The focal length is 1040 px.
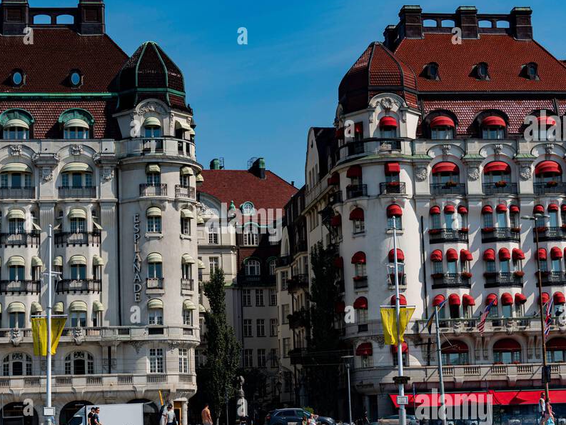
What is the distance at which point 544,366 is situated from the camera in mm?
76260

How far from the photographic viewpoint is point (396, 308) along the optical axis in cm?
6995

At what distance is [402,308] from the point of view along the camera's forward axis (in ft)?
236

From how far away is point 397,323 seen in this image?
228 feet

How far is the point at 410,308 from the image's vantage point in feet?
242

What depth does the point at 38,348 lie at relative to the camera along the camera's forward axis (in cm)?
6504

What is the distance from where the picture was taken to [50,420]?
62.2m
